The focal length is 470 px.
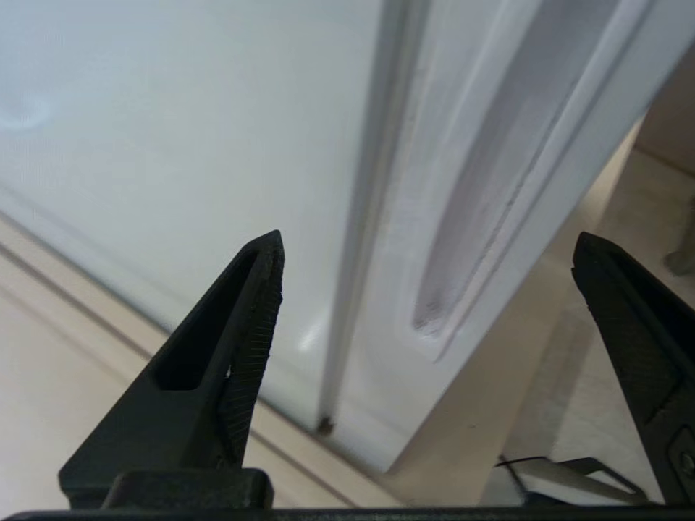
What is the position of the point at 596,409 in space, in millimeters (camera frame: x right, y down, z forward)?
(672, 403, 1205)

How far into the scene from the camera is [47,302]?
345 millimetres

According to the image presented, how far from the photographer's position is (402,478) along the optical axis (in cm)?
30.0

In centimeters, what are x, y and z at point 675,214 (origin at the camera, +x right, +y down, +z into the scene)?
(117.9, -16.6, 158.2)

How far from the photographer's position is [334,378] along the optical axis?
258 mm

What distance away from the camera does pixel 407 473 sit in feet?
0.99

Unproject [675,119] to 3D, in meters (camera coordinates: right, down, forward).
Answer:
(1.199, -0.519, 1.615)

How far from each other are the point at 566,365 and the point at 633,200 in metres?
0.73

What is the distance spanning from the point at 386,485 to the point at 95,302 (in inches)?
9.17

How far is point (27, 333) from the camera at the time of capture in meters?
0.34

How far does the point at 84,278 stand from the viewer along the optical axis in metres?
0.34

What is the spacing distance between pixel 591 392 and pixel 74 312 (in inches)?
50.25

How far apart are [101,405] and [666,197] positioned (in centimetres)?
189.6

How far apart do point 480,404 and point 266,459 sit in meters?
0.16

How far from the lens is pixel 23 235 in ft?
1.16

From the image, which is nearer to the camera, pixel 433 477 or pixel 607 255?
pixel 607 255

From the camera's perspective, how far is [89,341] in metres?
0.33

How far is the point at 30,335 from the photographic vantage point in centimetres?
33.7

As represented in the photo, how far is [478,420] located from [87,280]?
0.29 metres
